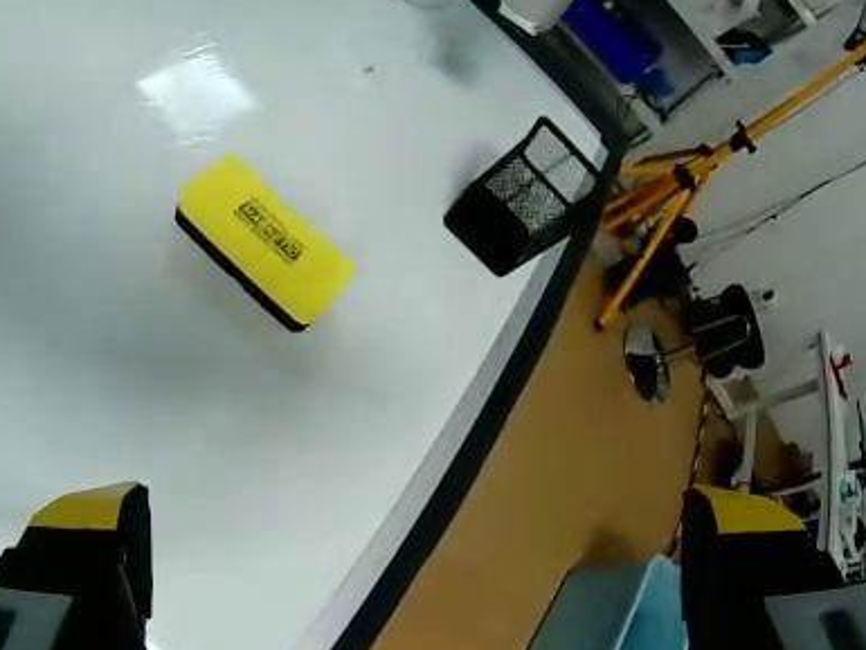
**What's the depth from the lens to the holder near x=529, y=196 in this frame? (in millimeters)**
340 mm

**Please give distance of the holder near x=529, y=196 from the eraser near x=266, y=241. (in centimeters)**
19.2 cm

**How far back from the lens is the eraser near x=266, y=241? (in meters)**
0.258 m

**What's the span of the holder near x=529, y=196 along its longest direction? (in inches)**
4.8 in

